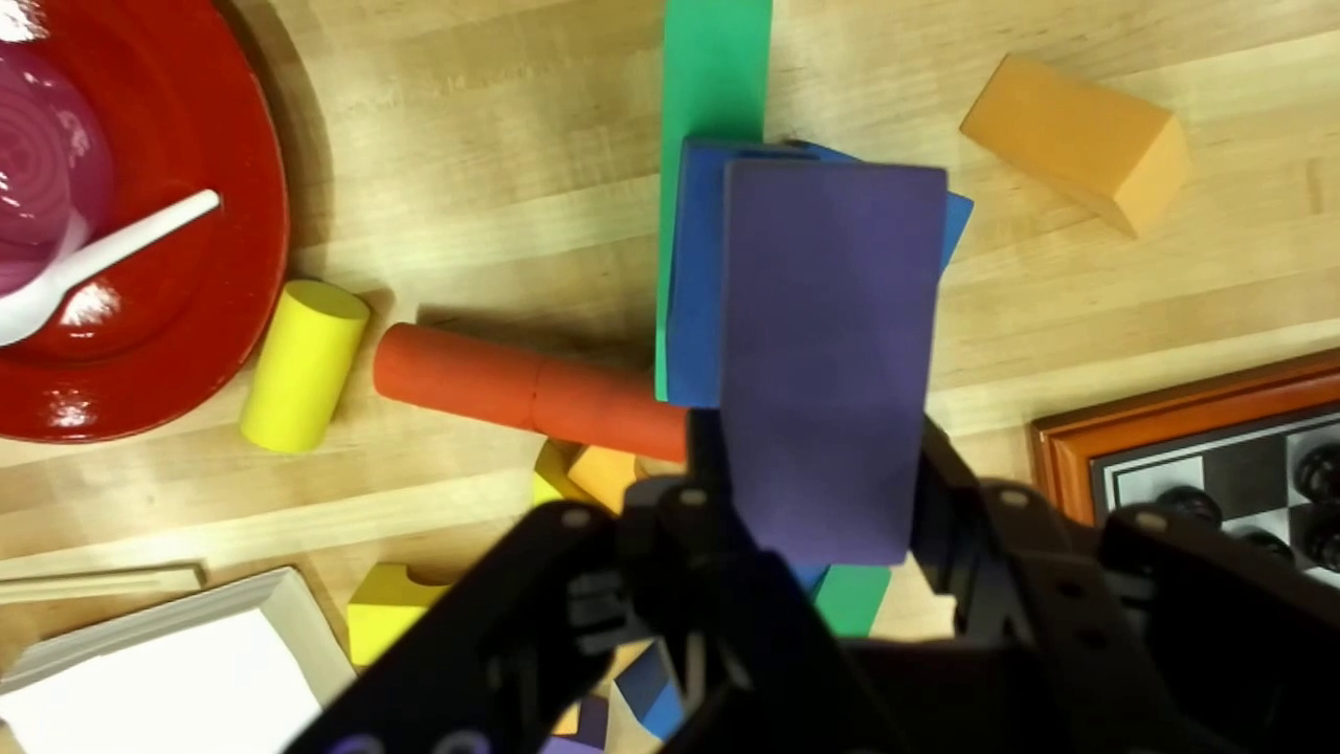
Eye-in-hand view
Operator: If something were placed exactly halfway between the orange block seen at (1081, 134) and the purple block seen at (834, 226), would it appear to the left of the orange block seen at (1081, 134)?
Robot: yes
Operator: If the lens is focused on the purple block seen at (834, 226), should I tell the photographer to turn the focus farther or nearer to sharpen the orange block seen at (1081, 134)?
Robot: farther
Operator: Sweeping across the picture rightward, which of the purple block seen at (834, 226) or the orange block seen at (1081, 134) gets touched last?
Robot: the orange block
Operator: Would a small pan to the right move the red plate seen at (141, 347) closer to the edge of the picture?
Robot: yes
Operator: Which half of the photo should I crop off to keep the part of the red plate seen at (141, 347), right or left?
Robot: right
